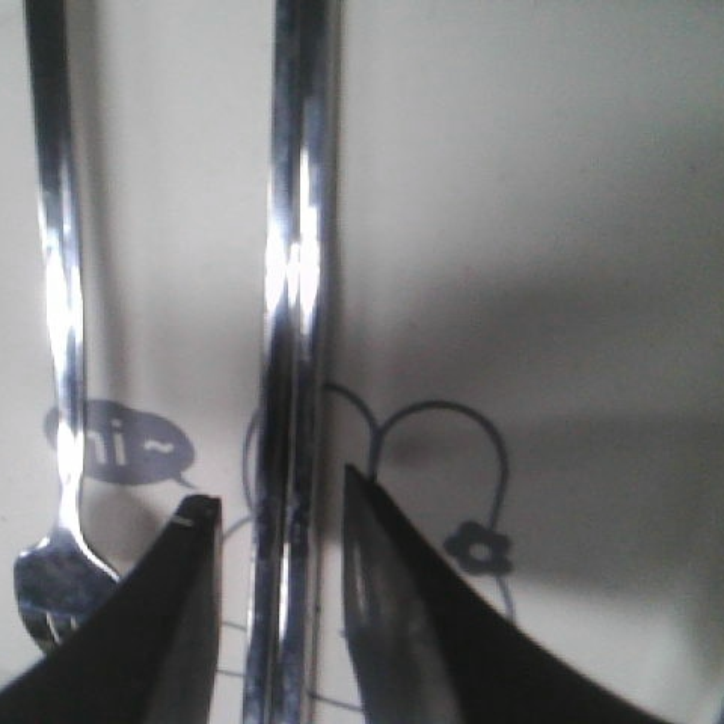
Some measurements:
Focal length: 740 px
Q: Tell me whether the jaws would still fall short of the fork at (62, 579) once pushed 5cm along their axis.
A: nope
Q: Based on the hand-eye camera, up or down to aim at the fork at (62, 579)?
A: down
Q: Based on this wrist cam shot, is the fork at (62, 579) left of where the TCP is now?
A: yep
